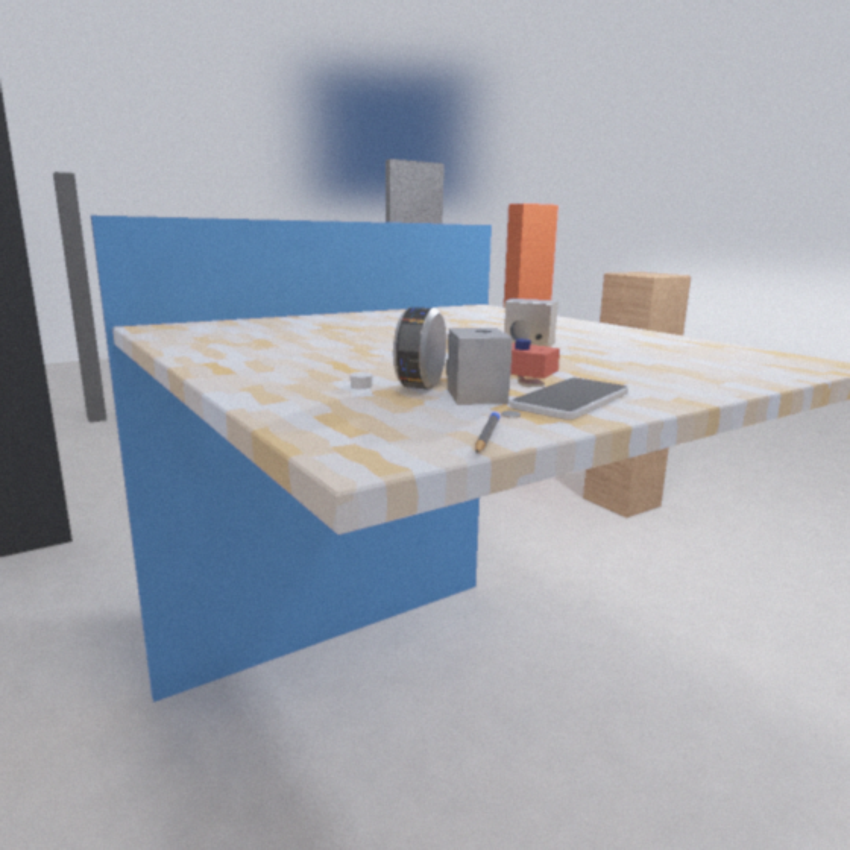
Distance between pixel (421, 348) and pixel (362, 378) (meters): 0.079 m
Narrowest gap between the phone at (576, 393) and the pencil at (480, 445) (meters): 0.044 m
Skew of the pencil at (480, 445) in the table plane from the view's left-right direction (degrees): 76°
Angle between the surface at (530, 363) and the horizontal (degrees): 90°
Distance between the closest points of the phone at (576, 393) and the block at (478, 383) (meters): 0.005 m
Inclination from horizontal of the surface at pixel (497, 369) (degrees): 90°
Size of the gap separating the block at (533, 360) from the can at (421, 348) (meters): 0.076 m
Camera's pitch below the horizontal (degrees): 17°
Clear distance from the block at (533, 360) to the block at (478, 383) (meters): 0.076 m
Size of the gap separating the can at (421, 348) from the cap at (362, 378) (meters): 0.030 m
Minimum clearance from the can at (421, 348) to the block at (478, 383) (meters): 0.011 m
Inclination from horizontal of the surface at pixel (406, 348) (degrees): 81°
